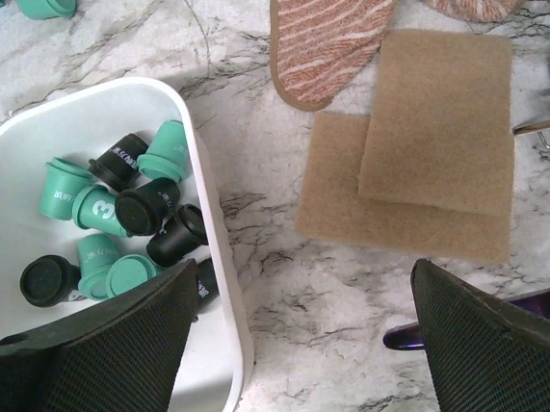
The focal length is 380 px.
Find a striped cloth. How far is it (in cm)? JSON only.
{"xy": [326, 34], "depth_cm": 29.9}
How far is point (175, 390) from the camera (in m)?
0.271
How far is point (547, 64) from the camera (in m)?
0.289
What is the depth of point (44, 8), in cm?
34.6
